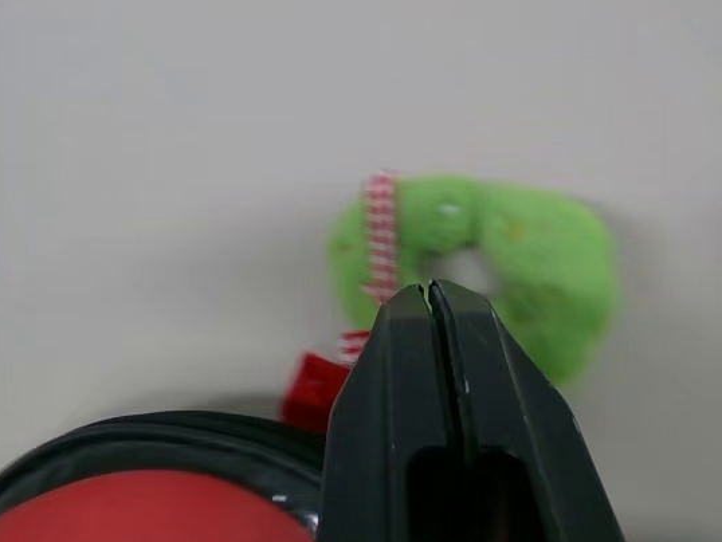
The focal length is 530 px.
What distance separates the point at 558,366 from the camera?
0.363ft

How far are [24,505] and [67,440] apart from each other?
16 millimetres

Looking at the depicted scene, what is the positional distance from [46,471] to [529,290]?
121 mm

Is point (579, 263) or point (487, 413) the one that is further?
point (579, 263)

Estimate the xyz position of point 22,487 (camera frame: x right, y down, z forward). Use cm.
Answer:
(-8.0, 5.1, 12.7)

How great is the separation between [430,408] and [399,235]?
7.8cm

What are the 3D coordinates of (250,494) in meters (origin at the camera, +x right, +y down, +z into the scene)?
(-0.025, 0.050, 0.119)

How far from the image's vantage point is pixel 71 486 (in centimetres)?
12.7

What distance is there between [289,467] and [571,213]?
86 mm

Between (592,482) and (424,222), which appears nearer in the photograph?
(592,482)

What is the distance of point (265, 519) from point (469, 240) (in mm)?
82

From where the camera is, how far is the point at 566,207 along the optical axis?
0.407 ft

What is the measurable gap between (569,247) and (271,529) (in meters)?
0.089

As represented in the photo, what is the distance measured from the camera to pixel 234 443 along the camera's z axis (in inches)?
4.87

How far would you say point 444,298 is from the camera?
83 mm

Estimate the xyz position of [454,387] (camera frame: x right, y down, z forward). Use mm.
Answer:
(12, 15, 67)

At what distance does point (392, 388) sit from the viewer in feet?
0.213

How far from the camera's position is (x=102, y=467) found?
131 mm

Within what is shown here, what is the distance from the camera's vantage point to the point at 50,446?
0.130 metres

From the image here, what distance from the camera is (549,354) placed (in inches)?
4.34

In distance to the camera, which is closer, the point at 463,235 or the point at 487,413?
the point at 487,413
